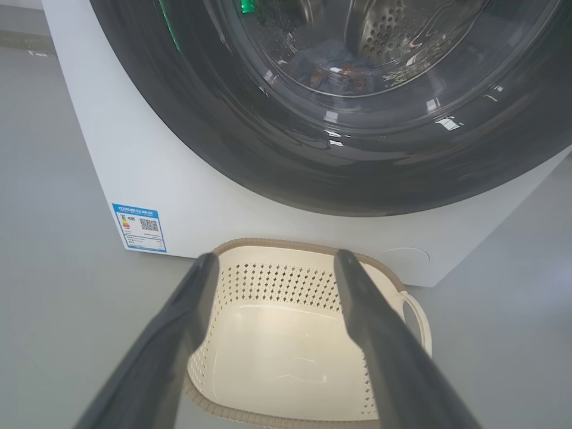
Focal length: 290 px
sensor-to-washing machine door at pixel (x=333, y=167) distance - 308 millimeters
the drum at pixel (x=409, y=23) distance from lens - 267 millimeters
camera range to the spot at (x=46, y=60) - 817 millimeters
farther item, the spot at (x=542, y=365) vs the spot at (x=172, y=54) - the spot at (x=542, y=365)
the spot at (x=389, y=115) depth estimate - 303 millimeters
range the washing machine door at pixel (x=333, y=167) to the drum at pixel (x=409, y=23) - 153 millimeters
